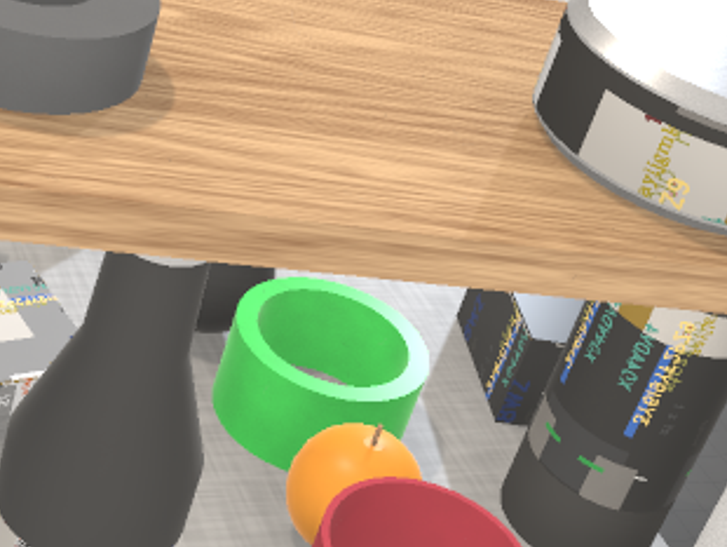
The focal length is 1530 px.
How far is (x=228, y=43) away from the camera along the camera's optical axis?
0.393m

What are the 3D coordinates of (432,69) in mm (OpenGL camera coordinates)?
(19, 56, -418)

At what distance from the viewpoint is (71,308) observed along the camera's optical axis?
0.771 meters

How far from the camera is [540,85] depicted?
405 millimetres

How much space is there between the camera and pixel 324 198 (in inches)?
13.37

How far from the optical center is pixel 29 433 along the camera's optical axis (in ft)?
1.449

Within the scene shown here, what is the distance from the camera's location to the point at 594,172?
0.384 metres

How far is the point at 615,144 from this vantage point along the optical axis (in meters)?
0.378

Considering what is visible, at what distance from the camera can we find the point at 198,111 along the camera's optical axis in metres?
0.356

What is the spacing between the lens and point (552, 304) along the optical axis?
80.7cm
